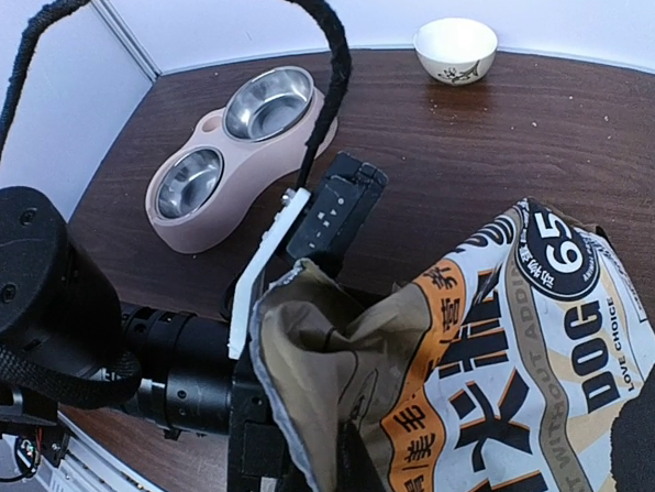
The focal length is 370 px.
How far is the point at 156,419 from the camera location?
144 millimetres

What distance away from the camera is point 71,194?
0.65m

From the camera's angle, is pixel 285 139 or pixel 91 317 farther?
pixel 285 139

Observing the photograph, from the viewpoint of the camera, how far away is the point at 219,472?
33.3 cm

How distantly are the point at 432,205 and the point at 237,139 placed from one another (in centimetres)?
26.0

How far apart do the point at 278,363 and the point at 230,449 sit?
0.06 metres

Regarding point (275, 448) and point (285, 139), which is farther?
point (285, 139)

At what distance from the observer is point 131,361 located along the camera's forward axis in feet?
0.45

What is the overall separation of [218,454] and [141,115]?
677 mm

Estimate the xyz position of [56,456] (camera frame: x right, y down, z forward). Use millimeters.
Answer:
(-384, 302, 374)

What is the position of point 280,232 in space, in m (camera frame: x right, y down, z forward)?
(-0.018, -0.005, 0.143)

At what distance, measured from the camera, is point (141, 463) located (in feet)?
1.17

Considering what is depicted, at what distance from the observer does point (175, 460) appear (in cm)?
35.0

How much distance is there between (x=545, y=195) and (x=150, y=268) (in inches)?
20.37

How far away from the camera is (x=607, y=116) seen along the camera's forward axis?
38.5 centimetres

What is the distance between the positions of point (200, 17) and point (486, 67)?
1.799 ft

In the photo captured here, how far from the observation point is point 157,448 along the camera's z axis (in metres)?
0.36

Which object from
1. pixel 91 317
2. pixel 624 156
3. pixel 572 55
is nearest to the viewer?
pixel 91 317

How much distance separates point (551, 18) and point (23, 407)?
706 mm

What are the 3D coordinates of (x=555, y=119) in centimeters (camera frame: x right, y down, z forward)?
(30.0, -16.4, 40.8)

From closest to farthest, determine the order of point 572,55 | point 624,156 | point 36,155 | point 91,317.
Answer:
point 91,317 < point 624,156 < point 572,55 < point 36,155

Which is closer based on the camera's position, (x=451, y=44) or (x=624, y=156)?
(x=624, y=156)

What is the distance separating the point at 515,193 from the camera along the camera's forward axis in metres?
0.38
